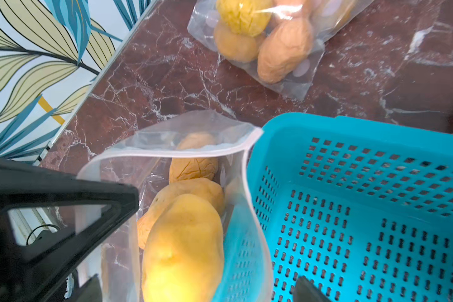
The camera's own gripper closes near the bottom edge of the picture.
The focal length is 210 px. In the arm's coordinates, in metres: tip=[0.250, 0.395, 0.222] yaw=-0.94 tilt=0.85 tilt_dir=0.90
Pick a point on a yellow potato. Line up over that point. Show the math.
Yellow potato: at (183, 256)
Where the gripper would land: (226, 271)
Offset right in the image ≈ -0.025 m
Offset up in the image ≈ 0.011 m
Image right, in the arm's axes = (cos(yaw), sin(yaw)) = (cos(-0.94), sin(-0.94)) = (0.590, -0.808)
Image up, in the arm's axes = (-sin(yaw), cos(yaw)) = (0.808, 0.590)
Move = offset right × image right + offset up × image up = -0.025 × (0.590, -0.808) + 0.011 × (0.808, 0.590) = (-0.006, 0.027) m
New position = tip + move = (0.250, 0.395) + (-0.006, 0.027) = (0.244, 0.422) m
Length of the move = √((-0.006)² + 0.027²) = 0.028 m
Lined up to begin with (within 0.02 m)? 0.028 ≥ 0.02, so no
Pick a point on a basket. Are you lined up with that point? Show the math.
Basket: at (376, 199)
Where the gripper would land: (226, 271)
Offset right in the image ≈ 0.160 m
Offset up in the image ≈ 0.068 m
Image right, in the arm's axes = (cos(yaw), sin(yaw)) = (cos(-0.94), sin(-0.94)) = (0.590, -0.808)
Image up, in the arm's axes = (-sin(yaw), cos(yaw)) = (0.808, 0.590)
Move = offset right × image right + offset up × image up = 0.160 × (0.590, -0.808) + 0.068 × (0.808, 0.590) = (0.149, -0.089) m
New position = tip + move = (0.250, 0.395) + (0.149, -0.089) = (0.399, 0.306) m
Length of the move = √(0.149² + (-0.089)²) = 0.174 m
Lined up (within 0.02 m)? 0.174 ≥ 0.02, so no
